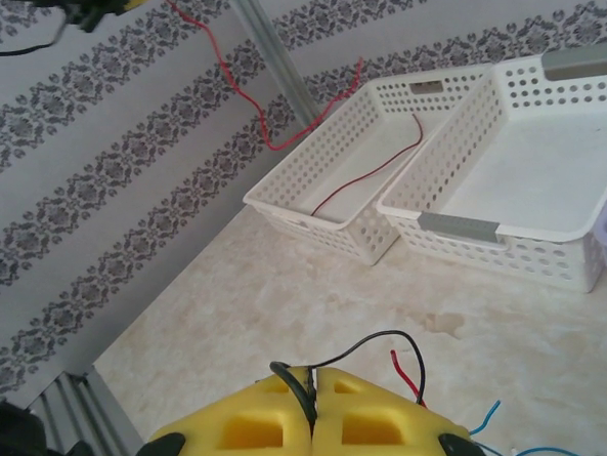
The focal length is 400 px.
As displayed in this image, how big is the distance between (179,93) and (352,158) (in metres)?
0.355

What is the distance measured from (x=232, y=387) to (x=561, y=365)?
0.337 m

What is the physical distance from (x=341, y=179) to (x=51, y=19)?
52.2 centimetres

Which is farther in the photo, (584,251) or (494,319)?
(494,319)

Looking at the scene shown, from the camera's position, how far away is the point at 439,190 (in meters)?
0.504

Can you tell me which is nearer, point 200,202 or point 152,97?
point 152,97

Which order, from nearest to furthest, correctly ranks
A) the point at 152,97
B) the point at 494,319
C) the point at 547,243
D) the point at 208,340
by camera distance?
1. the point at 547,243
2. the point at 494,319
3. the point at 208,340
4. the point at 152,97

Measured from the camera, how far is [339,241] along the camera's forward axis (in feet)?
1.640

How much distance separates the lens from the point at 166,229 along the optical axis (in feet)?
2.606

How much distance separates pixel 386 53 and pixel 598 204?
531 millimetres

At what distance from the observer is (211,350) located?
53.7 cm

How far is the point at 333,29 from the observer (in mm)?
764

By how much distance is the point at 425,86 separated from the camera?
2.143 feet

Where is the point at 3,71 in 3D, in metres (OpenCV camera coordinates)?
(-0.448, -0.234, 0.609)

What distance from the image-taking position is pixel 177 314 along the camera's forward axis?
650 mm

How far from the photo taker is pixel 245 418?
0.071 m

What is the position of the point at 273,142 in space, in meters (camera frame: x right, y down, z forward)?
(-0.068, -0.194, 0.930)

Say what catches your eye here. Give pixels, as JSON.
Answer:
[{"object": "red cable", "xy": [235, 87]}, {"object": "blue cable", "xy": [486, 418]}, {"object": "black cable", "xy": [360, 342]}]
